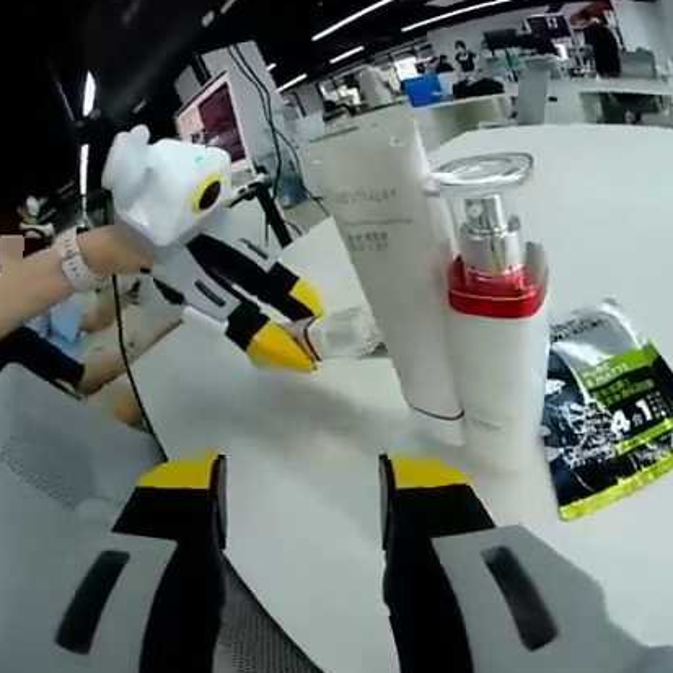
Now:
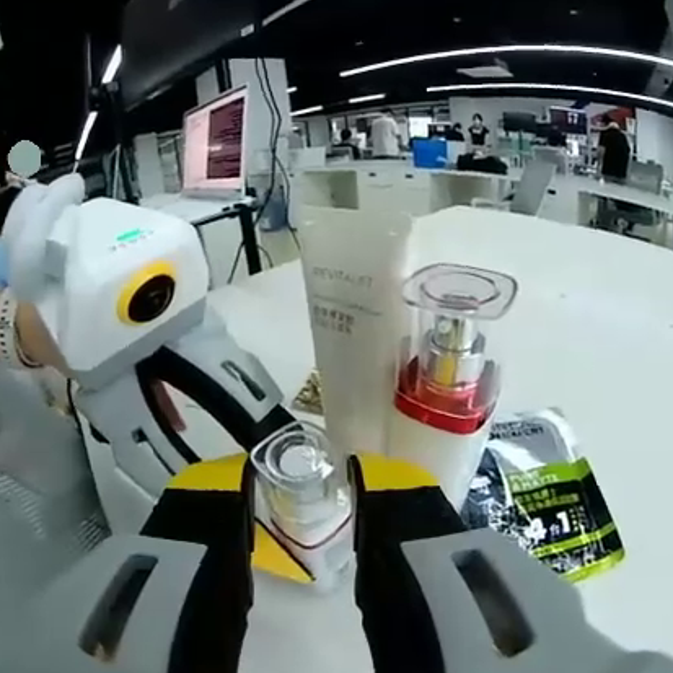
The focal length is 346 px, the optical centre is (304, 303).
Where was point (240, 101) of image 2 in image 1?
[224, 87]
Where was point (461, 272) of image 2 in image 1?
[479, 160]
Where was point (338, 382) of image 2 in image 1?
[389, 302]
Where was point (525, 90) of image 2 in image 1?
[497, 7]
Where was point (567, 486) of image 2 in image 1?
[640, 373]
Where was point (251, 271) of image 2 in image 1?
[283, 244]
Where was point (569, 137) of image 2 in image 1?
[554, 42]
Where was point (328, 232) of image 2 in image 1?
[340, 157]
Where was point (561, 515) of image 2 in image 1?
[640, 403]
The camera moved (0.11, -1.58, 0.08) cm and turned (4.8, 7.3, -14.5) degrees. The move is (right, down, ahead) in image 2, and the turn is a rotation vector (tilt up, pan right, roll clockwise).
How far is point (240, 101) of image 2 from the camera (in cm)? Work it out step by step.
Match in image 1: (224, 87)
Lens distortion: too large to triangulate
Estimated depth ≈ 59.7 cm
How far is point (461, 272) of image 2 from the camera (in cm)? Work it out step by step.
Match in image 1: (479, 160)
Lens distortion: too large to triangulate
Estimated depth ≈ 11.6 cm
